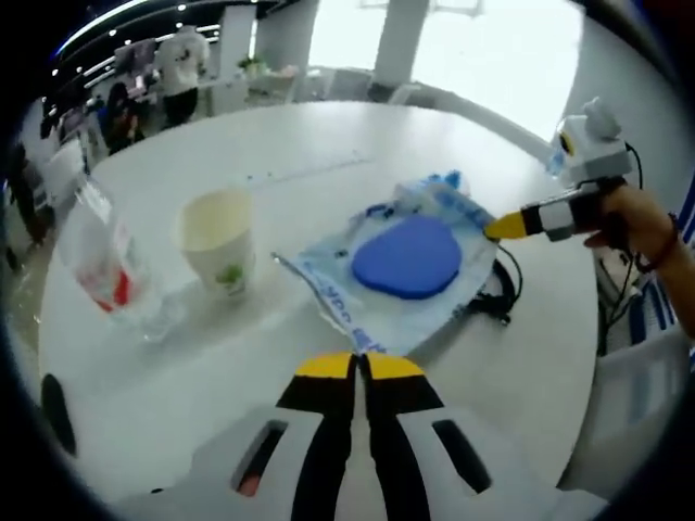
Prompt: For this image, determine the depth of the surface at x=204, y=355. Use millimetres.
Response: ~145 mm

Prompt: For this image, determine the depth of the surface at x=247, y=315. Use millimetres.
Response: ~180 mm

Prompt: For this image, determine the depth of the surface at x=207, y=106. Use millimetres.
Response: ~1905 mm

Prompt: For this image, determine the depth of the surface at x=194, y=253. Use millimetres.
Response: ~125 mm

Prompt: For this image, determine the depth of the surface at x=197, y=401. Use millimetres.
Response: ~117 mm

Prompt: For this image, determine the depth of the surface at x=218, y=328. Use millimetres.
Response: ~165 mm

